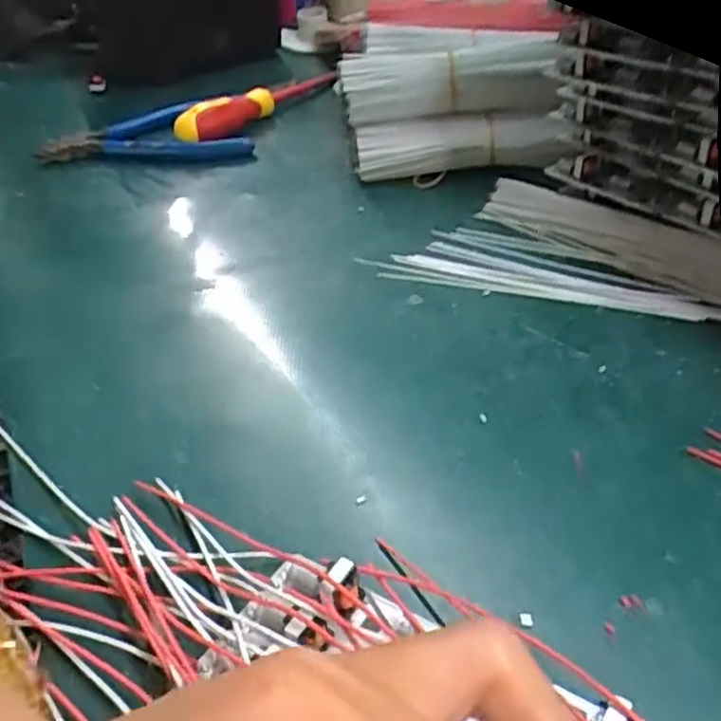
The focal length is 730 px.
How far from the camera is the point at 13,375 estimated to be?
0.982 ft

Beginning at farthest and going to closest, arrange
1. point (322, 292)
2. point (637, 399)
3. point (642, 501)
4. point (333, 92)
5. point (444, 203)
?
point (333, 92), point (444, 203), point (322, 292), point (637, 399), point (642, 501)

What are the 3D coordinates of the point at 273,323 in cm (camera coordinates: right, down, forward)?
(-4.0, -1.7, 33.1)

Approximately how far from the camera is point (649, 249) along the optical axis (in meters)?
0.331

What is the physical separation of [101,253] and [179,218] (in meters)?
0.045

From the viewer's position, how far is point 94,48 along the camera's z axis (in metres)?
0.628

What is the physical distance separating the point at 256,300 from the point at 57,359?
0.091 metres

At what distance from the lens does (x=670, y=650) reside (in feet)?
0.623

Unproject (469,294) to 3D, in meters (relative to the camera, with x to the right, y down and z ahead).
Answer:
(0.049, -0.030, 0.326)

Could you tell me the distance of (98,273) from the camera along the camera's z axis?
1.215 feet

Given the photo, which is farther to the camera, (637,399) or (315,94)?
(315,94)

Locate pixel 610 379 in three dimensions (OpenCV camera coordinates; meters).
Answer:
(0.094, 0.007, 0.275)

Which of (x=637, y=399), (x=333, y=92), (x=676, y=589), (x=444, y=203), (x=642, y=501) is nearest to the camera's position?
(x=676, y=589)

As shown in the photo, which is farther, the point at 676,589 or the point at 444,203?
the point at 444,203

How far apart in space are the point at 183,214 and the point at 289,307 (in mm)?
104

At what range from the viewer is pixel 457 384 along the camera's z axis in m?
0.281

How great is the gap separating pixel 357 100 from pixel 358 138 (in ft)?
0.068

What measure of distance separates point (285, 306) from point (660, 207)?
0.612 feet

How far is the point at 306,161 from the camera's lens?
0.455 metres

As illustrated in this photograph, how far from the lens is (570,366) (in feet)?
0.929

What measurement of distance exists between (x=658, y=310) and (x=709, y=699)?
0.166 m

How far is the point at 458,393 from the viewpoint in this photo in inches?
10.86
